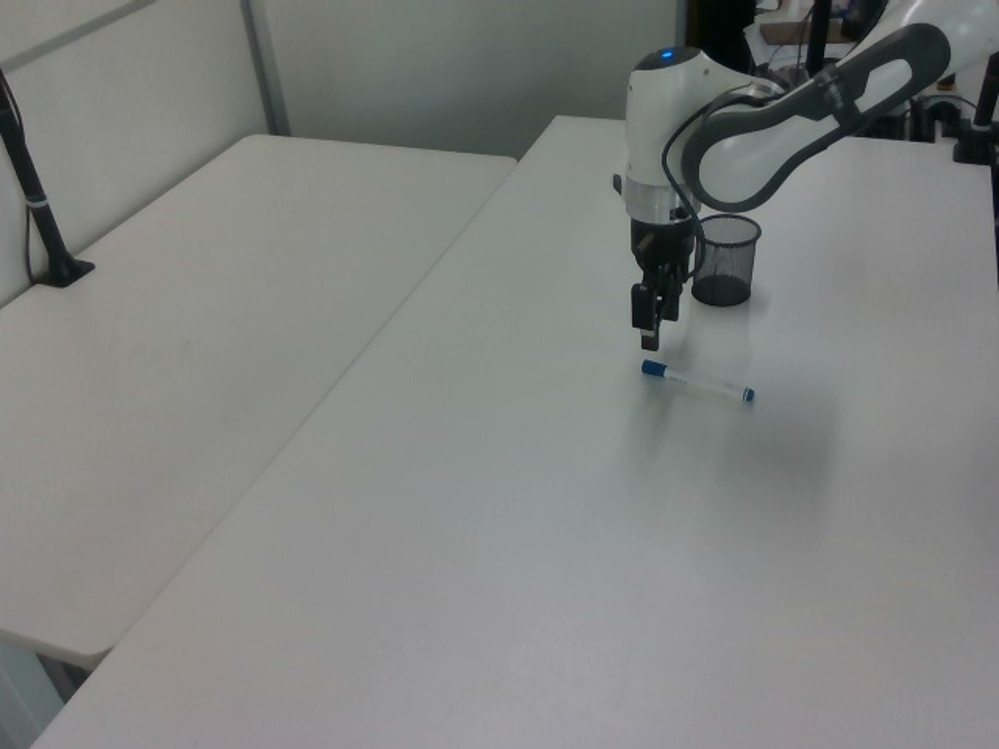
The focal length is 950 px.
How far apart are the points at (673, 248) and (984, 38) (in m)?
0.37
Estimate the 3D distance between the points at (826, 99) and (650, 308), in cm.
31.6
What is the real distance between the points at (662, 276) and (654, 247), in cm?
4.4
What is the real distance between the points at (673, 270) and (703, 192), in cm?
21.1
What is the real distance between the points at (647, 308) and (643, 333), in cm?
5.3
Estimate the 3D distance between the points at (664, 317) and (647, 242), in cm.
16.1
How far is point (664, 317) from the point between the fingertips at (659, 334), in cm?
3.7
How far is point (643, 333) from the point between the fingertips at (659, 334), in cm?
5.8
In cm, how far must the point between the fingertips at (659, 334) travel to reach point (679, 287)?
6.4
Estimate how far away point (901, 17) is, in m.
0.85
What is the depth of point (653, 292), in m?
1.10
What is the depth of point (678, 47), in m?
1.01
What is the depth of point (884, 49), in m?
0.85
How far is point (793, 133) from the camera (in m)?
0.89
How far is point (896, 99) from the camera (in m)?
0.86
